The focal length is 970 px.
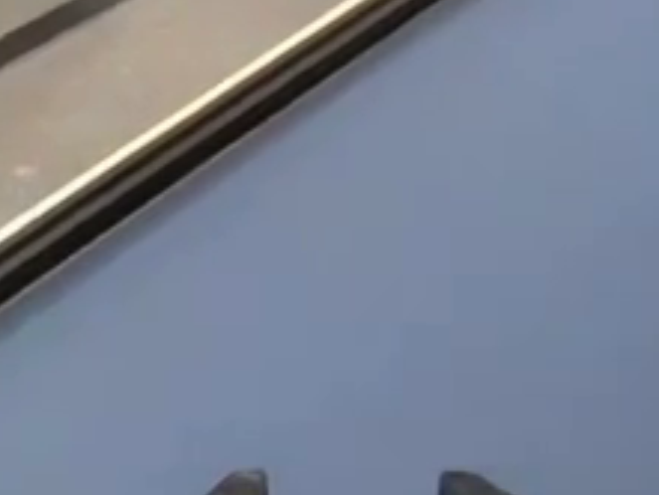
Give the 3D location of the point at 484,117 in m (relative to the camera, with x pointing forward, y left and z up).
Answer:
(0.581, -0.089, 0.074)

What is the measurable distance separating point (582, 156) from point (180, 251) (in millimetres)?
234

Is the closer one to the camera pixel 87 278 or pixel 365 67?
pixel 87 278

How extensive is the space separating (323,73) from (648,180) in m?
0.197

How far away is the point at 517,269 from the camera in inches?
20.17

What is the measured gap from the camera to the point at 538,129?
57.7 cm

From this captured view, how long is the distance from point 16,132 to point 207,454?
1464 mm

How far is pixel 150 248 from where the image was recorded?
513 mm

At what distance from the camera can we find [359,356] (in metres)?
0.476

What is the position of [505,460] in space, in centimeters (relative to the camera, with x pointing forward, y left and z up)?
(44.4, -8.1, -9.9)

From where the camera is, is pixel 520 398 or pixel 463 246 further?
pixel 463 246

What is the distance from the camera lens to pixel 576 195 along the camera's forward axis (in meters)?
0.546

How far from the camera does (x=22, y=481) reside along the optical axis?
42.8 centimetres

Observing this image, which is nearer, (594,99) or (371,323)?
(371,323)

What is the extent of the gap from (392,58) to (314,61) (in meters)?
0.051

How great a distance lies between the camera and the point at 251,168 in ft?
1.805

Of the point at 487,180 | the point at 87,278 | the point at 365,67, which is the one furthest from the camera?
the point at 365,67

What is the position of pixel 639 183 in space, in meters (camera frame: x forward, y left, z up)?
(0.553, -0.171, 0.034)

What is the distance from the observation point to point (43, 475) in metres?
0.431

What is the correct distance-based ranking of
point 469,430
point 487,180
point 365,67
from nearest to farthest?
point 469,430
point 487,180
point 365,67

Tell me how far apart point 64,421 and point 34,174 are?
1.345 m

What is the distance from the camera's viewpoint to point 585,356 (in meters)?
0.480

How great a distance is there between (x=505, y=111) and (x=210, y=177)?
17.9cm
